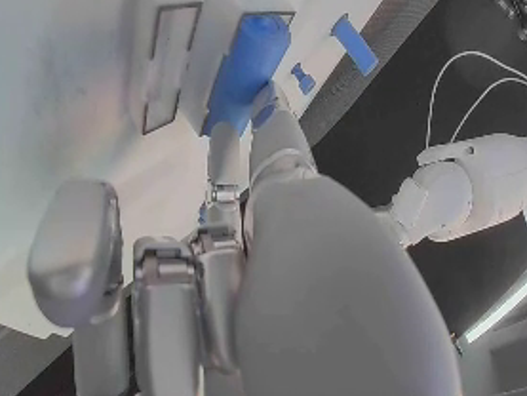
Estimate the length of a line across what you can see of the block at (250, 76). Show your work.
Actual size ≈ 2.3 cm
Edge pixels: (221, 63), (268, 84)
Size in pixels = √((268 - 221)² + (84 - 63)²) = 51 px
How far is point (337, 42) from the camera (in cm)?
23.1
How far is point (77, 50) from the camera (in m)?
0.065
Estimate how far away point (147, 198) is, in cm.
18.9
